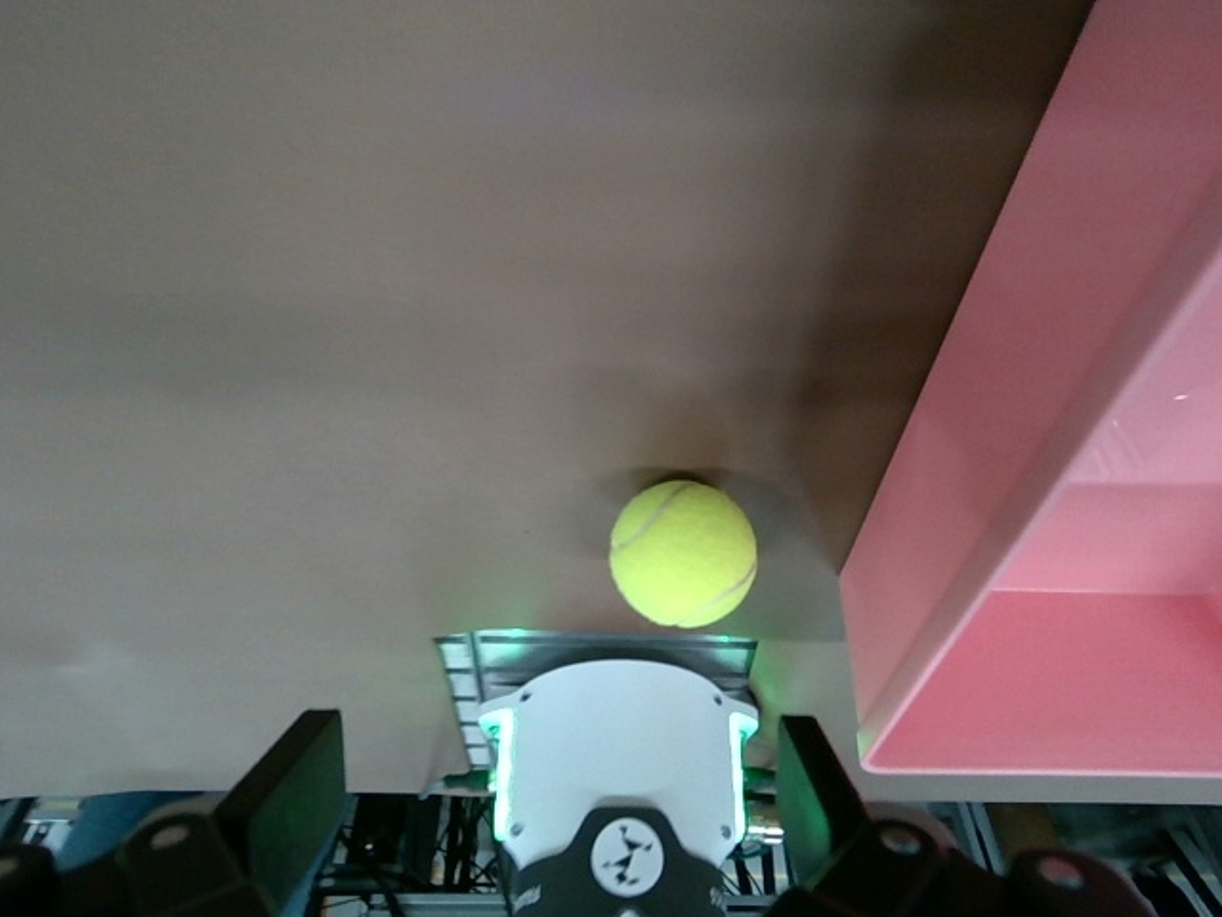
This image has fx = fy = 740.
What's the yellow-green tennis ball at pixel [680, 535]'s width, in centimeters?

6.6 cm

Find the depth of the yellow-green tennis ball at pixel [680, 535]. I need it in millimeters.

Looks like 324 mm.

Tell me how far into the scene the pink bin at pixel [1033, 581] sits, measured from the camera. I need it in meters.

It's 0.418 m away.

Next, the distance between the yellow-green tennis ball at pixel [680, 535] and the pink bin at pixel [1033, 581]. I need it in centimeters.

Around 23.3 cm.

